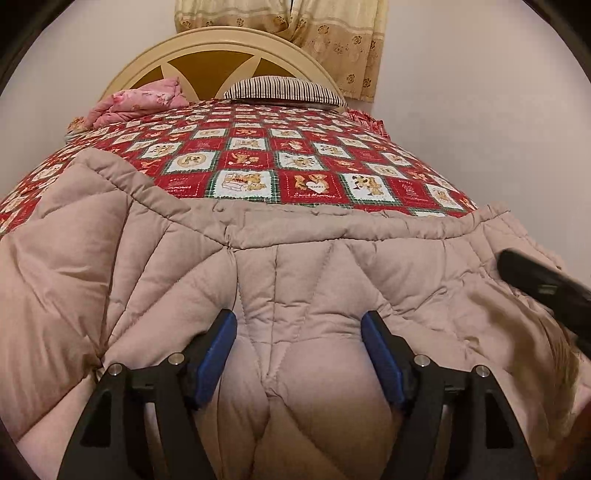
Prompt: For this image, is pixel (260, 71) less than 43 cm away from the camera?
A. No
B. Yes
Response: A

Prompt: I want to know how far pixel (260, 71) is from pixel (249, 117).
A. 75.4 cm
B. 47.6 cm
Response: A

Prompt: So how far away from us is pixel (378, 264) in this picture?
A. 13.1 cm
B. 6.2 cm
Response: A

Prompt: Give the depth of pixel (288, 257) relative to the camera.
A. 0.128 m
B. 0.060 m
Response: A

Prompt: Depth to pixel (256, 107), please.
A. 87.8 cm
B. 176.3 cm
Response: A

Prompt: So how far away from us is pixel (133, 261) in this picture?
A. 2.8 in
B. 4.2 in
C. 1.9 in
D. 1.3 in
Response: B

